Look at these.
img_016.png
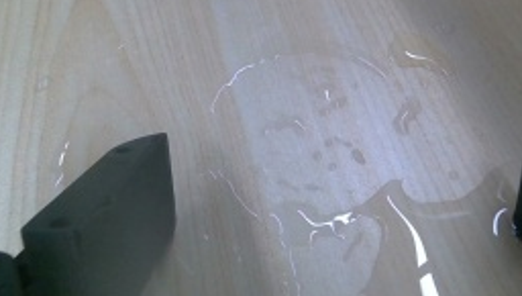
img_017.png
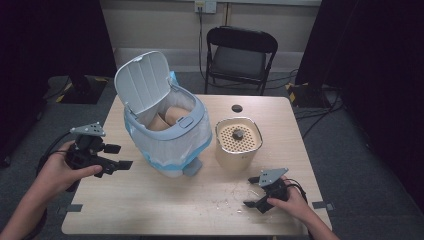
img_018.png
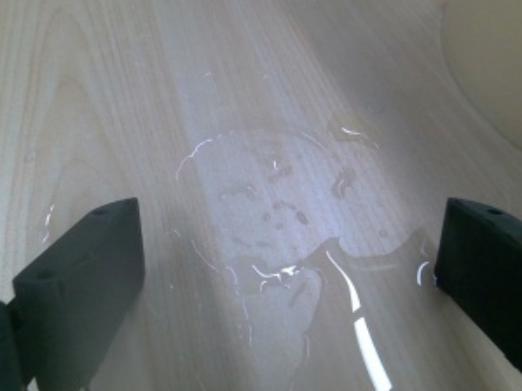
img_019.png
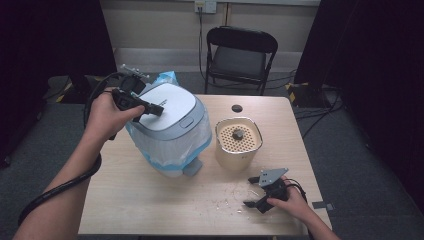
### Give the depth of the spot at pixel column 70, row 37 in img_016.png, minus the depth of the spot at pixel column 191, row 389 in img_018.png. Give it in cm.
4.7 cm

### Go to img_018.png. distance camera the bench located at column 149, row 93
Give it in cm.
about 13.5 cm

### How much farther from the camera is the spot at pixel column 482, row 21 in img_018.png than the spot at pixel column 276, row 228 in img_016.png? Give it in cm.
2.1 cm

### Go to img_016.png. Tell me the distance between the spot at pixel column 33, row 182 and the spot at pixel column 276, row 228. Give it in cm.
about 6.1 cm

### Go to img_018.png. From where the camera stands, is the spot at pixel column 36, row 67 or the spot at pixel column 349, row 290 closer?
the spot at pixel column 349, row 290

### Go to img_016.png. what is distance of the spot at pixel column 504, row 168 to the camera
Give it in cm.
about 10.4 cm

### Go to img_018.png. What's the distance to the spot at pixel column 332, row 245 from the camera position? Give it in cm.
about 10.7 cm

